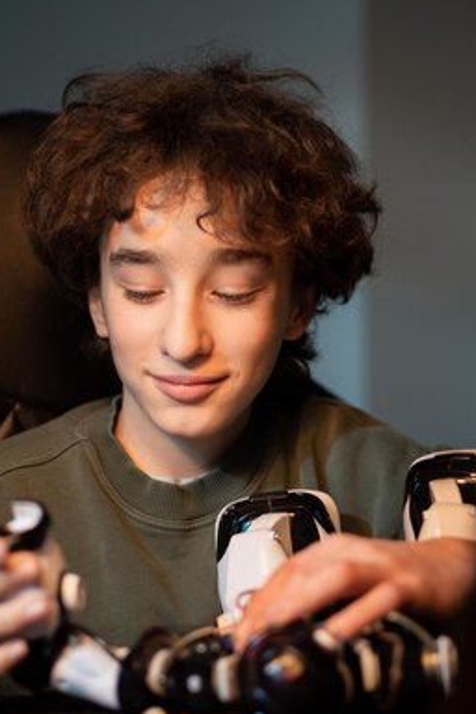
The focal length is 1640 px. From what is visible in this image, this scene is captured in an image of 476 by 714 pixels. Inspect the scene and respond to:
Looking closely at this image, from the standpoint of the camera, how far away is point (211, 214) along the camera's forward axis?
4.31 feet

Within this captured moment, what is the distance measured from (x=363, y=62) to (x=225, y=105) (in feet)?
6.19

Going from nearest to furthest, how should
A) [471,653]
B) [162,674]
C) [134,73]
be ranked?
[471,653], [162,674], [134,73]

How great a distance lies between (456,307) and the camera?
137 inches

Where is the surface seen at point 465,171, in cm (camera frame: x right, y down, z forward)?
(48, -39, 348)

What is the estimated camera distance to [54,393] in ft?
5.17

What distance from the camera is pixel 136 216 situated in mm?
1341

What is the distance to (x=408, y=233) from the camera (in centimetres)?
338

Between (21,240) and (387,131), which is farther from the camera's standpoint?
(387,131)

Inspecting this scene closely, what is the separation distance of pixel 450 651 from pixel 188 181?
63cm

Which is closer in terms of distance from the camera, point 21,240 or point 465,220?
point 21,240

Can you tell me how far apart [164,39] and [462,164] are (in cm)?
89

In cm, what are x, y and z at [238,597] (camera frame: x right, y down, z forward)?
(0, 15, 99)

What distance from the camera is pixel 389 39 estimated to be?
132 inches

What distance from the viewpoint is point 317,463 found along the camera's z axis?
1435 millimetres

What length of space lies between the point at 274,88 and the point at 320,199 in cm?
18

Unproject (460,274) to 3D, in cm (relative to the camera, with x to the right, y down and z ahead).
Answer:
(47, -17, 347)

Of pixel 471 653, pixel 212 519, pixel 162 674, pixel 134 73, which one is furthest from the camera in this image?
pixel 134 73

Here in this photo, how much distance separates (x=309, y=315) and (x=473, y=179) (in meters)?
2.06

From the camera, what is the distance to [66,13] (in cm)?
431

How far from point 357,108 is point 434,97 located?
7.5 inches

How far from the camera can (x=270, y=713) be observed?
0.77m

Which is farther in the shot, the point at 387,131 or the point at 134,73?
the point at 387,131
